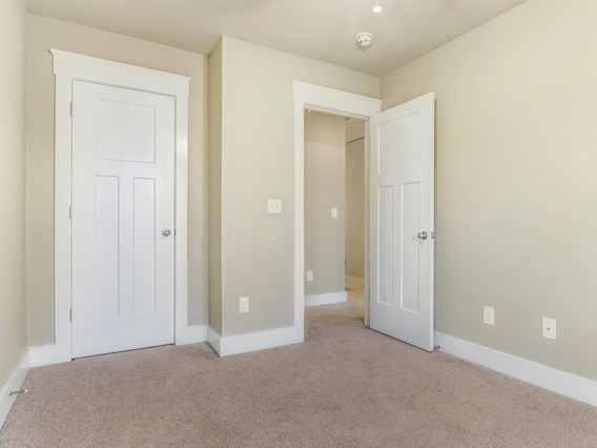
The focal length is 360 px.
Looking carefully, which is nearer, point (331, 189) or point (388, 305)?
point (388, 305)

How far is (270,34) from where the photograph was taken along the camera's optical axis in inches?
106

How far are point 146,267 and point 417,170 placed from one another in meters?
2.27

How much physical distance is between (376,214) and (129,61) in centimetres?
236

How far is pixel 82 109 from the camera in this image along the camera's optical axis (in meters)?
2.64

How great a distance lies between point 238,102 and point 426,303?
2125mm

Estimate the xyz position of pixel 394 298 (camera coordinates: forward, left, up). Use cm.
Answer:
(304, -83, -64)

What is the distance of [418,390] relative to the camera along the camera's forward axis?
208 cm

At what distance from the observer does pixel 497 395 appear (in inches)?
78.8

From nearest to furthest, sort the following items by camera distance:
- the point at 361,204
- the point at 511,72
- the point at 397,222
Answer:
the point at 511,72 → the point at 397,222 → the point at 361,204

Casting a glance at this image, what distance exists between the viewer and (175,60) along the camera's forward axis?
2.95 meters

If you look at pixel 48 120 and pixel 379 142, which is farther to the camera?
pixel 379 142

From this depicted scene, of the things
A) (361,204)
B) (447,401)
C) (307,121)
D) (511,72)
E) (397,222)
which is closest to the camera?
(447,401)

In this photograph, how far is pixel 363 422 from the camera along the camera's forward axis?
1.75 m

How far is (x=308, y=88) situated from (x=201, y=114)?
928mm

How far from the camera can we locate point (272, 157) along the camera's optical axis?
292 centimetres

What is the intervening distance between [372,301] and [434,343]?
687 mm

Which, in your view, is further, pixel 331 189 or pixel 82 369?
pixel 331 189

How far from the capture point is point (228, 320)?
9.00 feet

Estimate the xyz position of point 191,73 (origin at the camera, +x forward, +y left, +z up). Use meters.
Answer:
(3.01, 0.88, 1.25)

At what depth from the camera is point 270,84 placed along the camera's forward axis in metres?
2.92

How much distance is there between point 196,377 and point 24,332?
46.4 inches

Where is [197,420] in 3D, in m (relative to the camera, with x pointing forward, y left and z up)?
(1.80, 0.50, -0.98)
